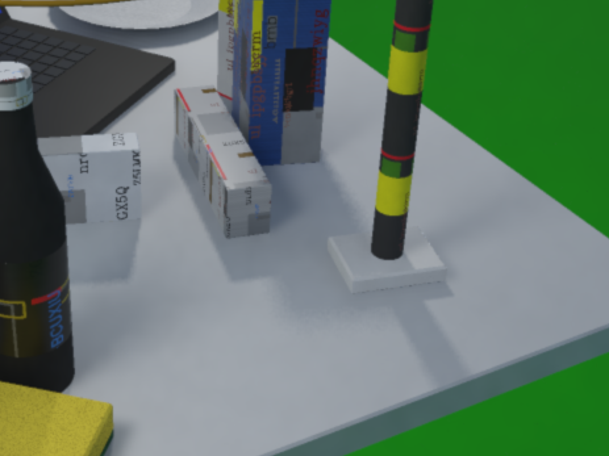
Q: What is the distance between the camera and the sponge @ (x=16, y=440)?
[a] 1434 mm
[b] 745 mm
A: [b]
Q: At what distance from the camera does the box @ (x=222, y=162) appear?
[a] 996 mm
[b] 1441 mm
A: [a]
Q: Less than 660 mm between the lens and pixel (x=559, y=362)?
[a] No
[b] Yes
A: [a]
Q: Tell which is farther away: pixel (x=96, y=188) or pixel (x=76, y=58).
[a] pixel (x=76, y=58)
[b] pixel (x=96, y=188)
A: [a]
